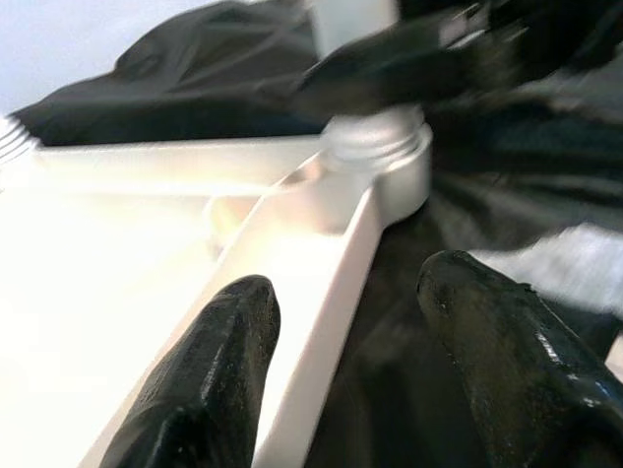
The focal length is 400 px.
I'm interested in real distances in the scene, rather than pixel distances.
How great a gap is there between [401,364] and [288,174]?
0.390ft

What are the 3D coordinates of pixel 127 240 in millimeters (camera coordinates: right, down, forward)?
(-114, 4, 250)

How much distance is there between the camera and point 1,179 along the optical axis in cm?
31.8

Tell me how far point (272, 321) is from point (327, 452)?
2.84 inches

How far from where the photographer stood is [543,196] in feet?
0.665

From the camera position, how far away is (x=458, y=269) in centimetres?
8.7

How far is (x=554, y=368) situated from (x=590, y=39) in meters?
0.117

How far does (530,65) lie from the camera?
13.3 centimetres

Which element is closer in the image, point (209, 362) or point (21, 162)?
point (209, 362)

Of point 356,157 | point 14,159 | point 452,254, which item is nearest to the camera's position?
point 452,254

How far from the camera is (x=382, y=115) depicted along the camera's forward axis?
0.168m

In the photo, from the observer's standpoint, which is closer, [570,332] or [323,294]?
[570,332]

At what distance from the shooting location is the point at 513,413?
0.215 feet

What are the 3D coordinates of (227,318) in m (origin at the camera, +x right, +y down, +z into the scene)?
(-0.015, 0.016, 0.074)

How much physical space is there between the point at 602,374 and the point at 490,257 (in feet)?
0.435

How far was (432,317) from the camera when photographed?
97mm

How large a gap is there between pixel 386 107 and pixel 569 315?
107mm

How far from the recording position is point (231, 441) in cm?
6.5

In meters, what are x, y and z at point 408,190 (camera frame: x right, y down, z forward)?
(0.047, -0.021, 0.193)

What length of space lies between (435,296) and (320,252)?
0.107 meters

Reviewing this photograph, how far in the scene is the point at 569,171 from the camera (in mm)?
209

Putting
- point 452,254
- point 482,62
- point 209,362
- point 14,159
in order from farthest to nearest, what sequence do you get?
1. point 14,159
2. point 482,62
3. point 452,254
4. point 209,362

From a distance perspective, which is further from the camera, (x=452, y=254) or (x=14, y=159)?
(x=14, y=159)
